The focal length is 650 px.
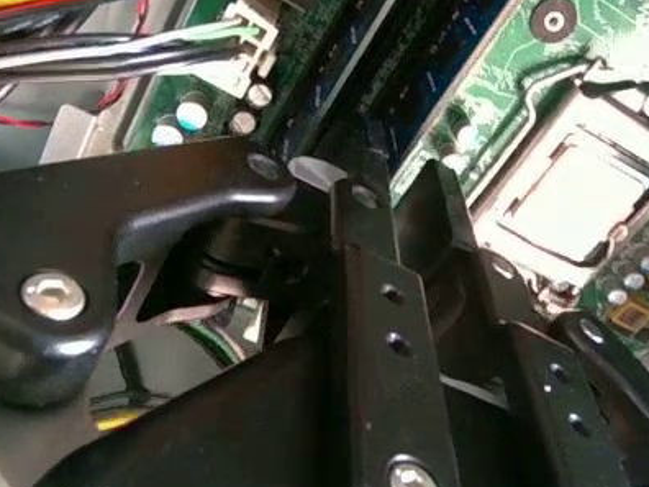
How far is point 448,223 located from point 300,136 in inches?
1.66

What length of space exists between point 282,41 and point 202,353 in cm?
12.6

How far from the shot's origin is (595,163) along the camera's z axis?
0.18 meters

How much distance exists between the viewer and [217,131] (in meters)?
0.17

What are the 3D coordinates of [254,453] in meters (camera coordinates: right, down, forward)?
(-0.008, 0.023, 0.072)

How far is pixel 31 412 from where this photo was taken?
0.07 metres

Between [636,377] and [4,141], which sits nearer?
[636,377]

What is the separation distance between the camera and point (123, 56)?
0.390 ft

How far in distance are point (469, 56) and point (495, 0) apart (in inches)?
0.50

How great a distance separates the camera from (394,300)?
96mm

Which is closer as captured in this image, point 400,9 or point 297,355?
point 297,355

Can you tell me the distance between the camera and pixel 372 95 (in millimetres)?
160

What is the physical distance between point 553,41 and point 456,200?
2.14 inches

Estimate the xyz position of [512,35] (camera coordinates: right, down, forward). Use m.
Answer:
(0.048, -0.053, 0.162)

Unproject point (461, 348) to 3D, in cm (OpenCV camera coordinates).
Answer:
(2.4, 1.9, 11.6)

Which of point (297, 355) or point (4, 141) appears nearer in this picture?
point (297, 355)

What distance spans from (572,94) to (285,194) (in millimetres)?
96

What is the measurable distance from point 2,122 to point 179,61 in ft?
0.30

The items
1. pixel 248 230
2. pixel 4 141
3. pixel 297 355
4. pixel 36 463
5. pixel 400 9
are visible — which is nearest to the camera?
pixel 36 463

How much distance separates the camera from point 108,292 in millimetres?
76

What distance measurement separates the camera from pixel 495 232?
19.0 centimetres

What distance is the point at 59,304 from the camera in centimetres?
7.2

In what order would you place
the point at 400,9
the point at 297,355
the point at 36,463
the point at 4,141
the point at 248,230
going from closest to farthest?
the point at 36,463
the point at 297,355
the point at 248,230
the point at 400,9
the point at 4,141
